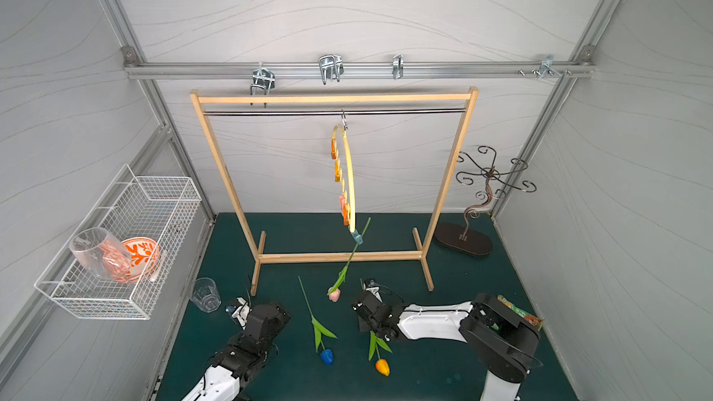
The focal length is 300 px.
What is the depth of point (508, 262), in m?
1.096
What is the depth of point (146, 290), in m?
0.606
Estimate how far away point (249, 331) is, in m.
0.635
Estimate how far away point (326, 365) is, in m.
0.843
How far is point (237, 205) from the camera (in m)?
0.862
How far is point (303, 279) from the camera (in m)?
1.031
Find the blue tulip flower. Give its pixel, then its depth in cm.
(328, 356), 83.9 cm
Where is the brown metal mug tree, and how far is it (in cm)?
(450, 235), 114.5 cm
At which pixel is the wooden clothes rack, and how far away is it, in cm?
(420, 256), 108.1 cm
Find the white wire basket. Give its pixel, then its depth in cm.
(150, 217), 78.9 cm
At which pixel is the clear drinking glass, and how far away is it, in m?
(206, 295), 0.988 m
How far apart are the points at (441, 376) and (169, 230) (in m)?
0.793
